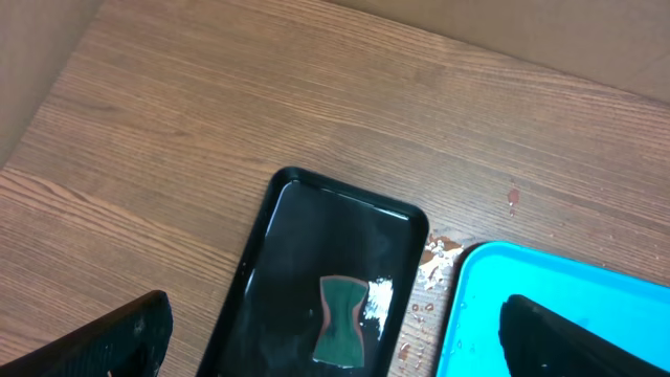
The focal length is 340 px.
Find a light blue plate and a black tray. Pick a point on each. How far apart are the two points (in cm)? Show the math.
Light blue plate: pixel (615, 304), depth ≈ 39.2 cm
Black tray: pixel (331, 229), depth ≈ 41.6 cm
Offset across the image ≈ 34.2 cm
Depth offset = 41.6 − 39.2 = 2.4 cm
Distance = √(offset across the image² + depth offset²) = √(34.2² + 2.4²) = 34.3 cm
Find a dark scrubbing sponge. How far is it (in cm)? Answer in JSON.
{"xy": [338, 351], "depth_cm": 38.5}
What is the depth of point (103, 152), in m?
0.447
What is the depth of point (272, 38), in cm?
48.1
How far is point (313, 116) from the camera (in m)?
0.453
